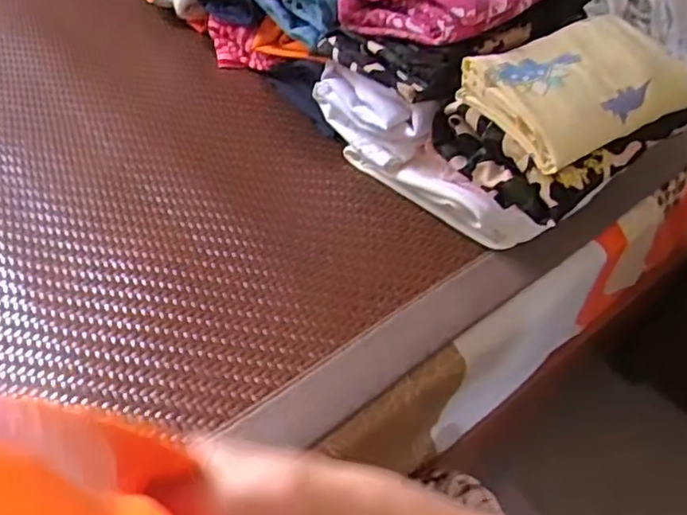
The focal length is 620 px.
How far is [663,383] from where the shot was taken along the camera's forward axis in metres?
1.20

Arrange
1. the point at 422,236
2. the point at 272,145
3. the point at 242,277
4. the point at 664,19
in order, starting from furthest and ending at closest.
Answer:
1. the point at 664,19
2. the point at 272,145
3. the point at 422,236
4. the point at 242,277

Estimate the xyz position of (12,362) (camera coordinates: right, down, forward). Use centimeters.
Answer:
(-22.9, 7.3, 40.1)

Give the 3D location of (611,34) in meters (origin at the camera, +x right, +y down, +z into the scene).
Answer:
(0.213, -0.181, 0.543)

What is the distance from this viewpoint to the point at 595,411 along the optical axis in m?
1.39

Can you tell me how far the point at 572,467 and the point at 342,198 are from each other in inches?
48.60

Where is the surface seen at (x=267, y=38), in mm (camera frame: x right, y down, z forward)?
(-83, -236, 669)

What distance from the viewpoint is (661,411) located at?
1226 millimetres

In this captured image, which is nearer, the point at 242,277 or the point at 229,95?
the point at 242,277

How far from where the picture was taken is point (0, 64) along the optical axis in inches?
26.40

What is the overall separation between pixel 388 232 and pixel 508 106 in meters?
0.14

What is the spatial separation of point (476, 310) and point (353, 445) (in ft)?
0.52

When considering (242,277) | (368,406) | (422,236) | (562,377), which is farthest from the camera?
(562,377)

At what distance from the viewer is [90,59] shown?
2.341 feet

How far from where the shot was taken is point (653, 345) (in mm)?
1180

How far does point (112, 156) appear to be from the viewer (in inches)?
22.81

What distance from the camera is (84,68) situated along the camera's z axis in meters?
0.70

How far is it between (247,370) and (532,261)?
27.4 centimetres

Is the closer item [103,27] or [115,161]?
[115,161]

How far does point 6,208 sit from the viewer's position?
513 millimetres

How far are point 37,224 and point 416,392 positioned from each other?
343mm

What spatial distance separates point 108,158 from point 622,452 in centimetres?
124.7

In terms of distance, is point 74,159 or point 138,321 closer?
point 138,321
